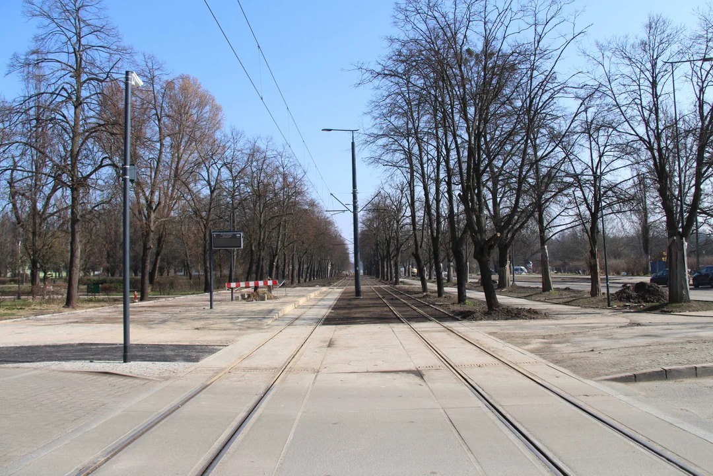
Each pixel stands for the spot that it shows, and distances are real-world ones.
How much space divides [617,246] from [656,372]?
79.7 m

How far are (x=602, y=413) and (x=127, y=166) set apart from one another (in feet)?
29.7

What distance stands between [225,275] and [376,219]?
2805 centimetres

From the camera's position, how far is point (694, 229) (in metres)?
27.1

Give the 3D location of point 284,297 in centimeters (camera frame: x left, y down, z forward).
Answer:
(478, 394, 3403)

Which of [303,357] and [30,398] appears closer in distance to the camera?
[30,398]

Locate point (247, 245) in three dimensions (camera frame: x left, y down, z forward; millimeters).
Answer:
(12699, 888, 59625)

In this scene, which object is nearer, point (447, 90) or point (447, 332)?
point (447, 332)

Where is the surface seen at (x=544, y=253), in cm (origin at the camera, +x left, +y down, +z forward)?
(-1170, 97, 3175)

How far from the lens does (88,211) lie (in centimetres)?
2464

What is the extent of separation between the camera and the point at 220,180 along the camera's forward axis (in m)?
43.1

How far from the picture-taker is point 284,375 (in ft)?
29.5

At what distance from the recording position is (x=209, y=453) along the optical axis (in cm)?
506

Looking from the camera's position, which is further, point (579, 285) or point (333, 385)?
point (579, 285)

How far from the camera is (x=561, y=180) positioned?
2422cm

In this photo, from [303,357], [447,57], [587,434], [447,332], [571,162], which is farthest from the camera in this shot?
[571,162]

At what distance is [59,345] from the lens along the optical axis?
1212 centimetres

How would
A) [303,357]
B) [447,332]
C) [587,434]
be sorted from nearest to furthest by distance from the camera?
[587,434]
[303,357]
[447,332]

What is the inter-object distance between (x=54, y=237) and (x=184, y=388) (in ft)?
124

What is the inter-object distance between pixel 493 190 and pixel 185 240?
38.1 m

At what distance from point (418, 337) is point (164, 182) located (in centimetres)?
2461

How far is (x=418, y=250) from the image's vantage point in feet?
128

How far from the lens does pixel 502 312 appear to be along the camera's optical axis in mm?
18500
